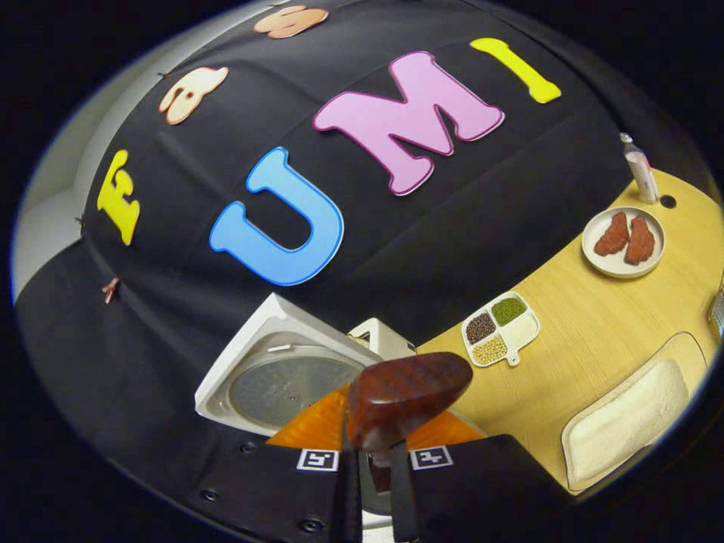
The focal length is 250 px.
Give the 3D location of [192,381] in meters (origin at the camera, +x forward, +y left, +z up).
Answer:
(0.693, 0.687, -0.489)

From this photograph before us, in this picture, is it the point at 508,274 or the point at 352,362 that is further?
the point at 508,274

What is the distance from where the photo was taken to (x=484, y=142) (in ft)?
1.356

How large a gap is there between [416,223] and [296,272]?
0.298m

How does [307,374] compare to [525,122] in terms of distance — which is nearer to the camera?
[307,374]

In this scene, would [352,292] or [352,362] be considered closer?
[352,362]

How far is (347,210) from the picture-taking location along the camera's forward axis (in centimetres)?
49.9

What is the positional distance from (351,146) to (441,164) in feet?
0.632

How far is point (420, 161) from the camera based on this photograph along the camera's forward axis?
0.449 metres

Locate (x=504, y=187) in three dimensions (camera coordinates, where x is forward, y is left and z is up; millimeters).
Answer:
(452, -324, 222)

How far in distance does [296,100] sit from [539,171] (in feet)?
1.937

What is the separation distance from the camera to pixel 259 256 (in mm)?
530

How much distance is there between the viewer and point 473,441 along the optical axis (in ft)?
0.192

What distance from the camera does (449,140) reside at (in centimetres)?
42.1

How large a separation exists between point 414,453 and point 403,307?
1.789 ft

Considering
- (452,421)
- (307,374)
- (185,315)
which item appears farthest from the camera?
(185,315)

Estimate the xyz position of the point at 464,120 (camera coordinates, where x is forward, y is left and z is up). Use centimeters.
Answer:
(39.3, -21.8, 37.7)

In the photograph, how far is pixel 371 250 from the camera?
53.7 centimetres

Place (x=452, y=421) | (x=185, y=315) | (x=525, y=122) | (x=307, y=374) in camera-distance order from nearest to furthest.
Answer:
(x=452, y=421)
(x=307, y=374)
(x=525, y=122)
(x=185, y=315)

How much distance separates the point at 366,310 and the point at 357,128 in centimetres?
48.1

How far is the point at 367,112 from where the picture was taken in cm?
40.1

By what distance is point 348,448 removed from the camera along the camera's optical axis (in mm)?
67

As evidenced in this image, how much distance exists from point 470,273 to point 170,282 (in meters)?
0.863
